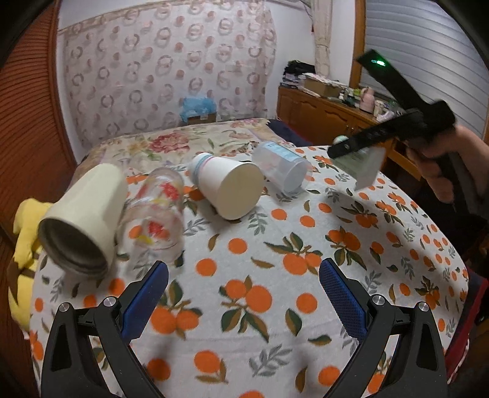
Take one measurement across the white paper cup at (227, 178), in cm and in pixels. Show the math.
Real size ≈ 6.1 cm
Endpoints: (206, 197), (248, 162)
Size in pixels = √((248 − 206)² + (197 − 162)²) = 55 px
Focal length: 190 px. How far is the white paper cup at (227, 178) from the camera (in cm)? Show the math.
Depth = focal length × real size / size in pixels = 190 × 6.1 / 55 = 21.1 cm
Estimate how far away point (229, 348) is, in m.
0.12
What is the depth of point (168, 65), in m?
1.36
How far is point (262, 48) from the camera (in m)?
1.51
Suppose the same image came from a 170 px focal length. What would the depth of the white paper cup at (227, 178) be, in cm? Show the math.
Depth = focal length × real size / size in pixels = 170 × 6.1 / 55 = 18.9 cm
